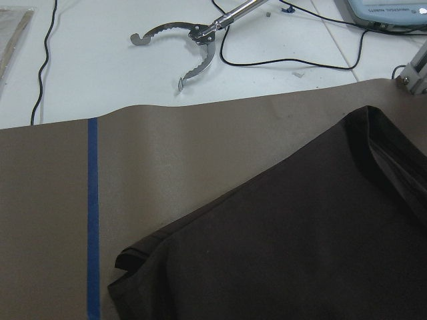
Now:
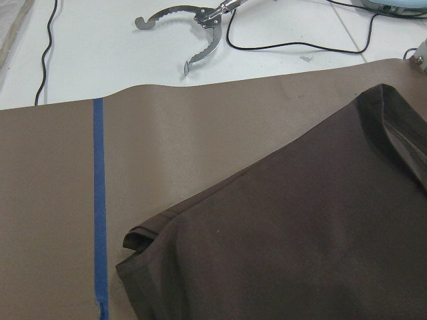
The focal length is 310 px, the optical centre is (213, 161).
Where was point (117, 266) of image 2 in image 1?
[108, 286]
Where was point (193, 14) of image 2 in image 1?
[188, 30]
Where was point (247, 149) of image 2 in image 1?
[238, 169]
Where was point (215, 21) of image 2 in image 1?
[209, 38]
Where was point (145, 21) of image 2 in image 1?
[141, 37]
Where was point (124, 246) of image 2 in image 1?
[116, 266]
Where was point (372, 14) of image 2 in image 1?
[363, 30]
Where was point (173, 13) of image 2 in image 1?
[168, 29]
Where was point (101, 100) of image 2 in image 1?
[96, 120]
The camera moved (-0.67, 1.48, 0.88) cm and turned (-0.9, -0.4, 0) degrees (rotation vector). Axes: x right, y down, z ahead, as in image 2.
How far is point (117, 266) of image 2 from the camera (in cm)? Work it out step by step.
Match in image 1: (108, 286)
Lens distortion: small
With the camera's turn undone = (108, 286) rotated by (0.9, 0.4, 0) degrees = (111, 280)
Shift in y = 280 - 266 = 14 px
Pixels from centre = 280 - 161 = 119 px
Depth = (focal length * move down - pixels from centre * move ahead) / shift = (310 * 1.48 - 119 * 0.88) / 14 = (458.8 - 104.72) / 14 = 354.08 / 14 = 25.3 cm
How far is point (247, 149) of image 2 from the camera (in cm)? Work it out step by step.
Match in image 1: (238, 169)
Lens distortion: small
With the camera's turn undone = (238, 169) rotated by (0.9, 0.4, 0) degrees = (240, 164)
Shift in y = 164 - 149 = 15 px
Pixels from centre = 164 - 161 = 3 px
Depth = (focal length * move down - pixels from centre * move ahead) / shift = (310 * 1.48 - 3 * 0.88) / 15 = (458.8 - 2.64) / 15 = 456.16 / 15 = 30.4 cm
